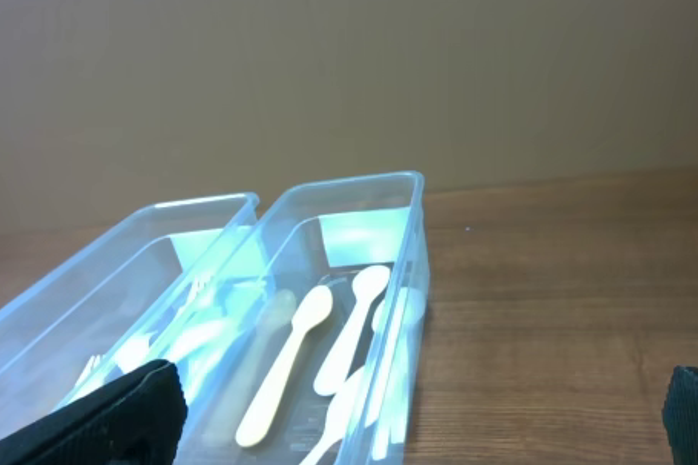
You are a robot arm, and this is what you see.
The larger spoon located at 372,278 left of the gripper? yes
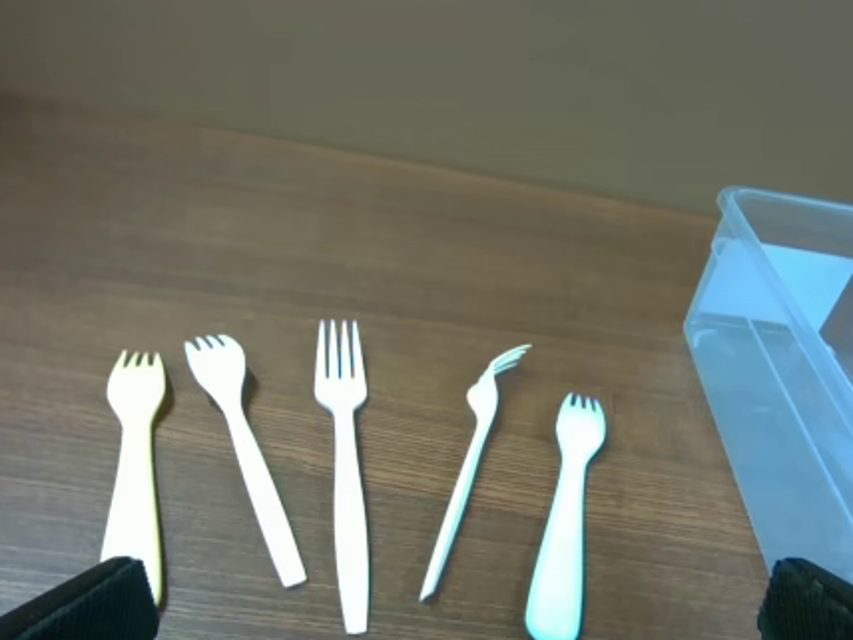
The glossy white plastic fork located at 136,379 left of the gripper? yes
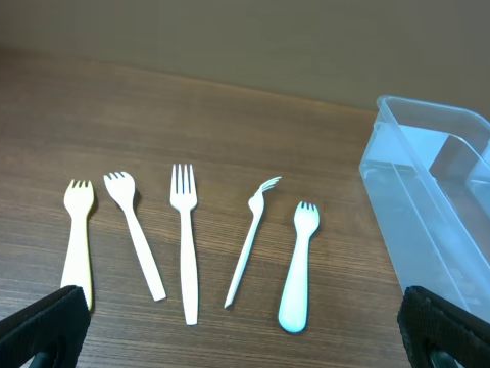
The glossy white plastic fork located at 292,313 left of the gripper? no
